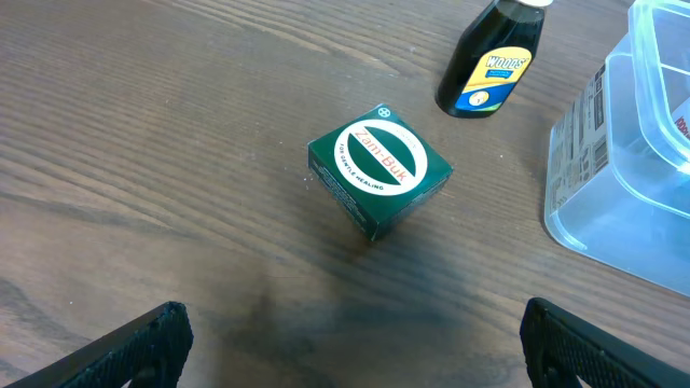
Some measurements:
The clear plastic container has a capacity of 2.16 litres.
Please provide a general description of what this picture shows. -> A small green Zam-Buk box, a dark Woods bottle and a clear plastic container stand on a wooden surface, with two dark gripper fingers visible at the lower edge.
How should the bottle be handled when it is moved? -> Grip it gently and keep it upright.
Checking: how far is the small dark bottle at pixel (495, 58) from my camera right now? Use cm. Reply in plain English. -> The camera is 22.5 cm from the small dark bottle at pixel (495, 58).
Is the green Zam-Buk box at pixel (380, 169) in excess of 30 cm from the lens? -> No.
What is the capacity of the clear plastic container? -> 2.16 litres
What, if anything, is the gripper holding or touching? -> The gripper is not holding or touching anything.
